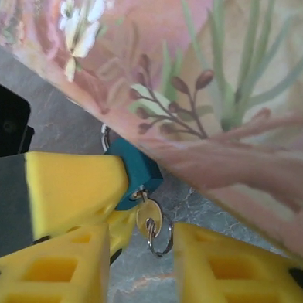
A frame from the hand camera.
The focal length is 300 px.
> Would the gripper still be short of the padlock at pixel 137,170 after advancing 7 cm in the direction it points?
no
> Tell me the sideways distance I'd have to cover to line up with the padlock at pixel 137,170. Report lengths in cm.
0.2 cm left
